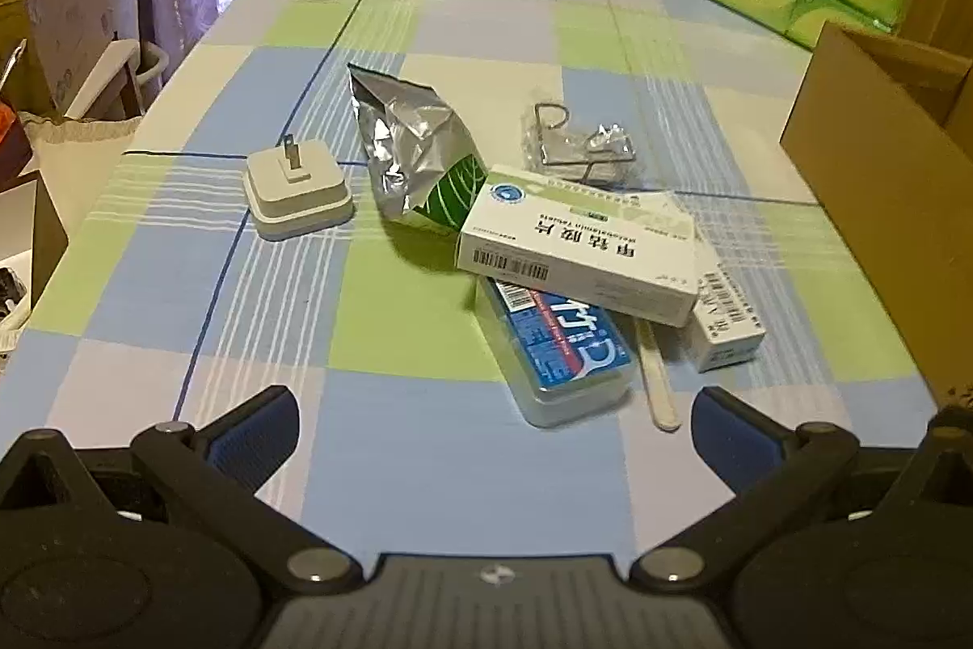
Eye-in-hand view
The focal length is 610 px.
Prompt: Which side edge of the image is the white plug adapter not close to, left or right?
Response: Right

Prompt: If you ran np.fliplr on the photo, which side would the small white carton at (724, 323) appear on, left or right?
Response: Left

Prompt: To slide the white plug adapter away from the centre of the photo, which side of it should I push, left or right?
Response: Right

Prompt: If the cardboard box at (938, 213) were knocked straight sideways toward the farther of the photo's left and right edges, which edge would it head for, right or left?
Response: Left

